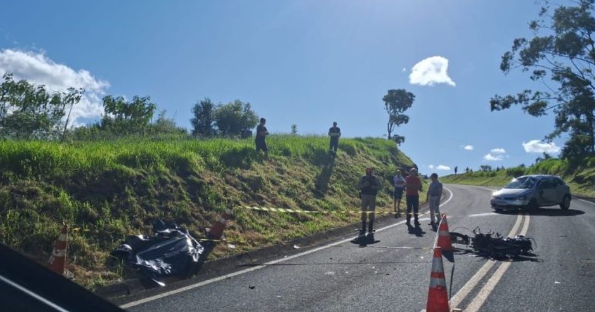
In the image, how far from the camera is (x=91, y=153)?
1232cm

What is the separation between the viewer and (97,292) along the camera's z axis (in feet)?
23.3

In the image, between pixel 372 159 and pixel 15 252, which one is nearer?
pixel 15 252

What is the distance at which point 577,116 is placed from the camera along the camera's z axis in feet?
134

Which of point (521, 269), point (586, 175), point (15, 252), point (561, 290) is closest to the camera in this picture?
point (15, 252)

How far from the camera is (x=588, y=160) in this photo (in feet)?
133

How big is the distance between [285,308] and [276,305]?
0.17 metres

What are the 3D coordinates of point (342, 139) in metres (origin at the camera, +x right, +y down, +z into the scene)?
(2.84, -1.02, 33.68)

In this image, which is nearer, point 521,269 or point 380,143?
point 521,269

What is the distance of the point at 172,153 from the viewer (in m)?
14.8

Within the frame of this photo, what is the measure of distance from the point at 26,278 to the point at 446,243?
936cm

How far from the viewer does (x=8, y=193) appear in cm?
946

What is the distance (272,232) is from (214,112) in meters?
55.7

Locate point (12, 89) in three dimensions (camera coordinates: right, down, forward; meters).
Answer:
(-21.36, -4.98, 40.66)

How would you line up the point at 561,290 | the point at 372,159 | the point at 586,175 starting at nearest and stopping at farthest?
the point at 561,290 → the point at 372,159 → the point at 586,175

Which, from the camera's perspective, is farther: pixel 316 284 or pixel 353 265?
pixel 353 265

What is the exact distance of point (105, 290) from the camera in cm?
727

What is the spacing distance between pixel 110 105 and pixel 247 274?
42.2m

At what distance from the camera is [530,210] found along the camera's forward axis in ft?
68.8

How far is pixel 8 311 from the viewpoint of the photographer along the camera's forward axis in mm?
1316

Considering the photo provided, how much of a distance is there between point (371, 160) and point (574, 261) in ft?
74.6

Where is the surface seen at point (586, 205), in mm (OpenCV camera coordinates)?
(13304, 2290, 24109)

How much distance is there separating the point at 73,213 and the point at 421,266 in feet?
20.6
